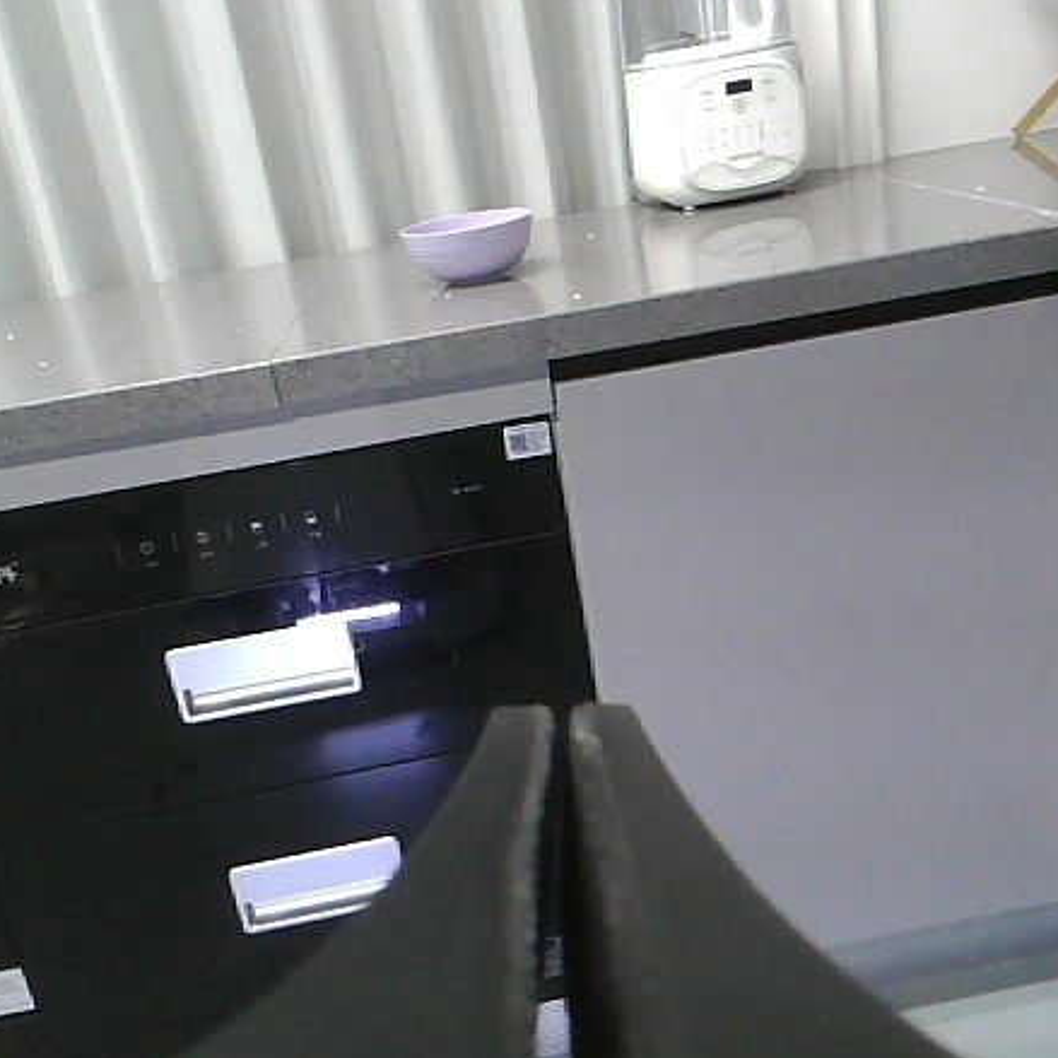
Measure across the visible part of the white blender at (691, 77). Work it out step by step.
Actual size ≈ 20.6 cm
Opposite edges: (626, 82), (799, 71)
Apparent size = √((799 − 626)² + (82 − 71)²) = 173 px
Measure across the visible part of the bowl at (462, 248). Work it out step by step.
Actual size ≈ 11.6 cm
Opposite edges: (412, 258), (528, 236)
Apparent size = √((528 − 412)² + (258 − 236)²) = 118 px
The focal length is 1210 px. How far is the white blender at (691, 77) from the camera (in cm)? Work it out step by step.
Distance = focal length × actual size ÷ apparent size = 1210 × 20.6 ÷ 173 = 144.1 cm
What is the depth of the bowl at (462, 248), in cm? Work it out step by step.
Distance = focal length × actual size ÷ apparent size = 1210 × 11.6 ÷ 118 = 118.9 cm
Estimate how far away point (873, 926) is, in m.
1.296
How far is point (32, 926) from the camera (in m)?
1.179
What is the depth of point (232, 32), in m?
1.518
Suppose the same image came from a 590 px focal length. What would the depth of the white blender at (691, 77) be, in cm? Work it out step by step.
Distance = focal length × actual size ÷ apparent size = 590 × 20.6 ÷ 173 = 70.3 cm
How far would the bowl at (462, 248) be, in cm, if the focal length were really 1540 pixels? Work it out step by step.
Distance = focal length × actual size ÷ apparent size = 1540 × 11.6 ÷ 118 = 151.4 cm
